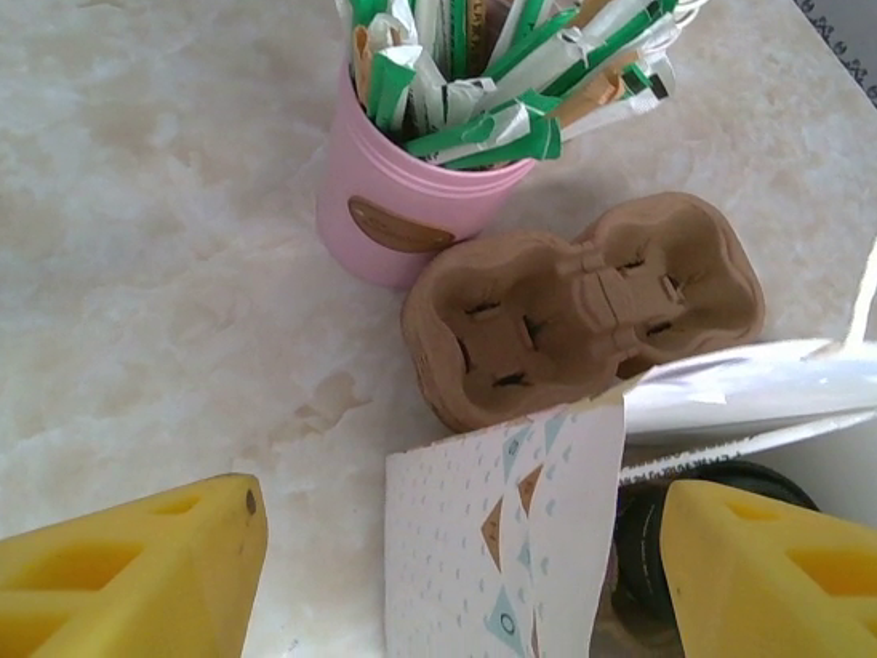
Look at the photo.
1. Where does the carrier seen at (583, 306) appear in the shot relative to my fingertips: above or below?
Above
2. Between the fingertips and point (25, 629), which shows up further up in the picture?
The fingertips
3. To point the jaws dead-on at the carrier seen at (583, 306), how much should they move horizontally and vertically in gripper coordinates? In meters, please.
Right: 0.066 m, down: 0.095 m
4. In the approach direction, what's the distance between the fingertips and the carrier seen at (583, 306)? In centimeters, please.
23.8 cm
